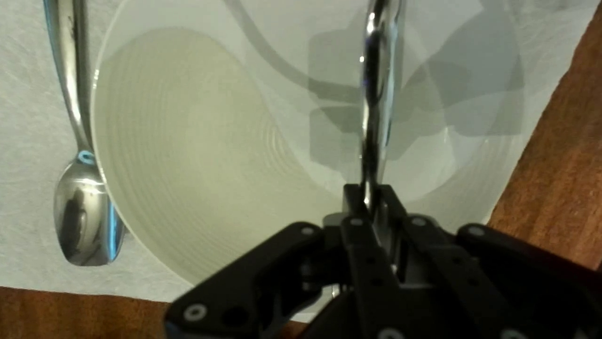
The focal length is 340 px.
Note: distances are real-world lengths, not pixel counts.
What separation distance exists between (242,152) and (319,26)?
0.257ft

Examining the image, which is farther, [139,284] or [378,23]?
[139,284]

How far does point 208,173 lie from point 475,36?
0.157 metres

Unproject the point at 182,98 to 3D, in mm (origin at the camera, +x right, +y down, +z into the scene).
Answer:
(-62, -37, 177)

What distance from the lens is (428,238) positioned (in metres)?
0.116

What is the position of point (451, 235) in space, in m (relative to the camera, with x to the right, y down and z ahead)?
(0.052, 0.023, 0.122)

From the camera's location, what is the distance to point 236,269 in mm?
100

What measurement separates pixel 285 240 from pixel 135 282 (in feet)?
0.533

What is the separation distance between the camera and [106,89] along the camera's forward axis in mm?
156

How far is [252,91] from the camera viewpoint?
183 millimetres

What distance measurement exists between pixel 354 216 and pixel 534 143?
0.155 m

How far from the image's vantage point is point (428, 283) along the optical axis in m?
0.101

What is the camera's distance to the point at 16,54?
17.0cm

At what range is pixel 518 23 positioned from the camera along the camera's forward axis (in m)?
0.185

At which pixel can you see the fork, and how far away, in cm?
[376,89], 14.7 cm

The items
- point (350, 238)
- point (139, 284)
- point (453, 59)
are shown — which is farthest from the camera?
point (139, 284)

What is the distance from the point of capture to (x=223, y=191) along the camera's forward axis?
0.654 feet

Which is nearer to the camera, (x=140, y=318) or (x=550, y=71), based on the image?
(x=550, y=71)
